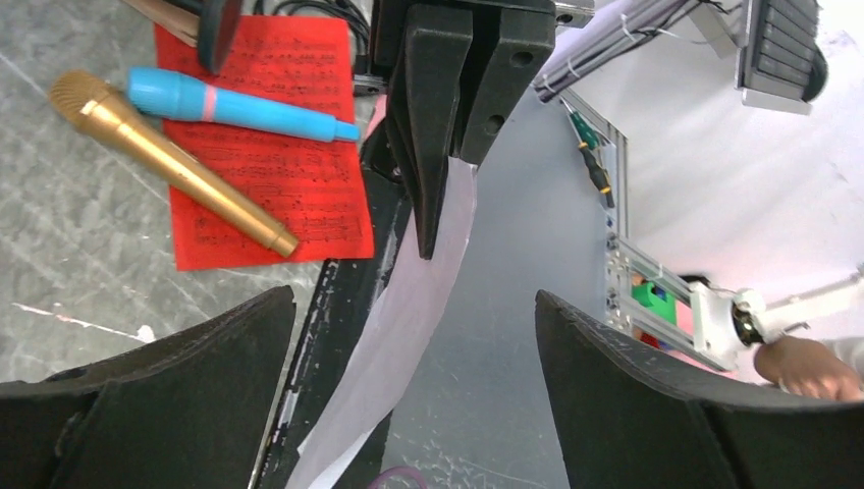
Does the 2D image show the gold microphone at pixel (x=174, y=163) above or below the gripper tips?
above

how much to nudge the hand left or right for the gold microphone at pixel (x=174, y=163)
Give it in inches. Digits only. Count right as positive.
-8.9

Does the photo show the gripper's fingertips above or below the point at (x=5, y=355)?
above

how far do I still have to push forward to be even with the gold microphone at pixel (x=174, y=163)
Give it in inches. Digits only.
8.8

